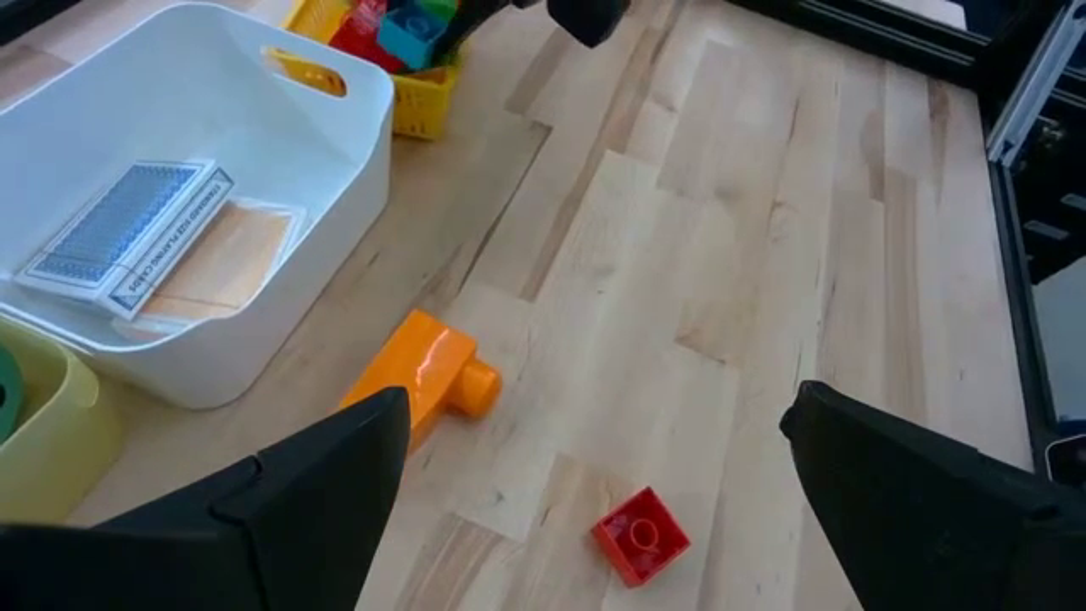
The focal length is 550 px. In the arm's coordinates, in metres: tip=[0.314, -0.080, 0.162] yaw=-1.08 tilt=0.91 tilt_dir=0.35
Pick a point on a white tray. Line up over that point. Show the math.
White tray: at (175, 95)
Where the gripper would land: (504, 546)
Gap right in the picture ≈ -0.208 m
Gap up in the picture ≈ 0.233 m
Picture right, in the arm's axes = (cos(yaw), sin(yaw)) = (cos(-1.08), sin(-1.08)) = (0.471, -0.882)
Picture up, in the arm's axes = (-sin(yaw), cos(yaw)) = (0.882, 0.471)
Move = gap right × picture right + gap up × picture up = -0.208 × (0.471, -0.882) + 0.233 × (0.882, 0.471) = (0.108, 0.293) m
New position = tip + move = (0.314, -0.080) + (0.108, 0.293) = (0.422, 0.213) m
Distance to move = √(0.108² + 0.293²) = 0.312 m
Lined up already (within 0.02 m)? 0.312 ≥ 0.02, so no
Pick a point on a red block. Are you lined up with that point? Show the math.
Red block: at (642, 540)
Where the gripper would land: (504, 546)
Gap right in the picture ≈ 0.064 m
Gap up in the picture ≈ 0.002 m
Picture right, in the arm's axes = (cos(yaw), sin(yaw)) = (cos(-1.08), sin(-1.08)) = (0.471, -0.882)
Picture up, in the arm's axes = (-sin(yaw), cos(yaw)) = (0.882, 0.471)
Move = gap right × picture right + gap up × picture up = 0.064 × (0.471, -0.882) + 0.002 × (0.882, 0.471) = (0.032, -0.056) m
New position = tip + move = (0.314, -0.080) + (0.032, -0.056) = (0.346, -0.136) m
Distance to move = √(0.032² + (-0.056)²) = 0.064 m
Lined up (within 0.02 m)? 0.064 ≥ 0.02, so no
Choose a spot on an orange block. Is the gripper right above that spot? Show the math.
Orange block: at (428, 364)
Where the gripper would land: (504, 546)
Gap right in the picture ≈ -0.043 m
Gap up in the picture ≈ 0.077 m
Picture right, in the arm's axes = (cos(yaw), sin(yaw)) = (cos(-1.08), sin(-1.08)) = (0.471, -0.882)
Picture up, in the arm's axes = (-sin(yaw), cos(yaw)) = (0.882, 0.471)
Move = gap right × picture right + gap up × picture up = -0.043 × (0.471, -0.882) + 0.077 × (0.882, 0.471) = (0.048, 0.074) m
New position = tip + move = (0.314, -0.080) + (0.048, 0.074) = (0.362, -0.006) m
Distance to move = √(0.048² + 0.074²) = 0.088 m
Lined up (within 0.02 m)? 0.088 ≥ 0.02, so no
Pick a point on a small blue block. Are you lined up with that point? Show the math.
Small blue block: at (413, 28)
Where the gripper would land: (504, 546)
Gap right in the picture ≈ -0.076 m
Gap up in the picture ≈ 0.281 m
Picture right, in the arm's axes = (cos(yaw), sin(yaw)) = (cos(-1.08), sin(-1.08)) = (0.471, -0.882)
Picture up, in the arm's axes = (-sin(yaw), cos(yaw)) = (0.882, 0.471)
Move = gap right × picture right + gap up × picture up = -0.076 × (0.471, -0.882) + 0.281 × (0.882, 0.471) = (0.212, 0.199) m
New position = tip + move = (0.314, -0.080) + (0.212, 0.199) = (0.526, 0.119) m
Distance to move = √(0.212² + 0.199²) = 0.291 m
Lined up (within 0.02 m)? 0.291 ≥ 0.02, so no
